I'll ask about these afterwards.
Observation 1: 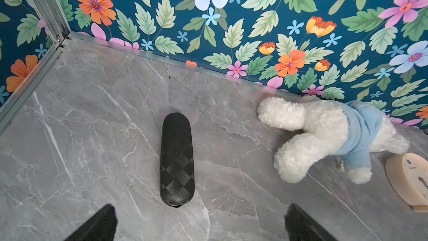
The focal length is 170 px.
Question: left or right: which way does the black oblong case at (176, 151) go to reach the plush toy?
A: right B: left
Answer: A: right

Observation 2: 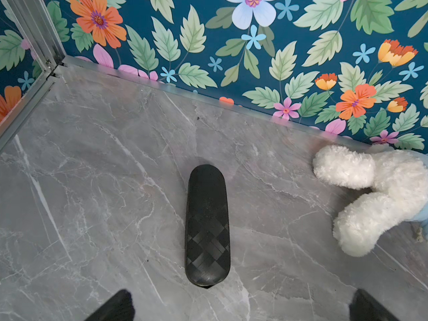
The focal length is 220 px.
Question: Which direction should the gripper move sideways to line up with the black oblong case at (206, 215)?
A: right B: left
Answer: B: left

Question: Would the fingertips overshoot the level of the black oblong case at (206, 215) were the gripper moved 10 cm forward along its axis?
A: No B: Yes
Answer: A: No

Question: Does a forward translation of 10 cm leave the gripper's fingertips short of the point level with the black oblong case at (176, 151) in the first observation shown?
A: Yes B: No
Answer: A: Yes

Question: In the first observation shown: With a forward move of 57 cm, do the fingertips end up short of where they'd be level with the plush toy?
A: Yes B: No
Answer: B: No

